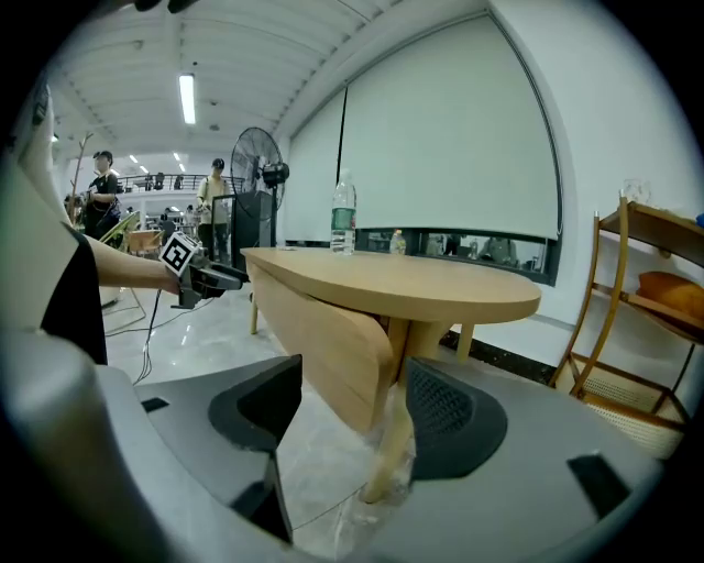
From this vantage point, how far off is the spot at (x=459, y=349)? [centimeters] 41.2 cm
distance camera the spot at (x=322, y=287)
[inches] 4.9 in
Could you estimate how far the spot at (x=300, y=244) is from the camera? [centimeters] 240.6 cm
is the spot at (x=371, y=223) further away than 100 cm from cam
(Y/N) Y
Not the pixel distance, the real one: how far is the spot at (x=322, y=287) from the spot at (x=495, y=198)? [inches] 40.6 in
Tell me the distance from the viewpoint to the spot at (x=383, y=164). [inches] 45.6 in
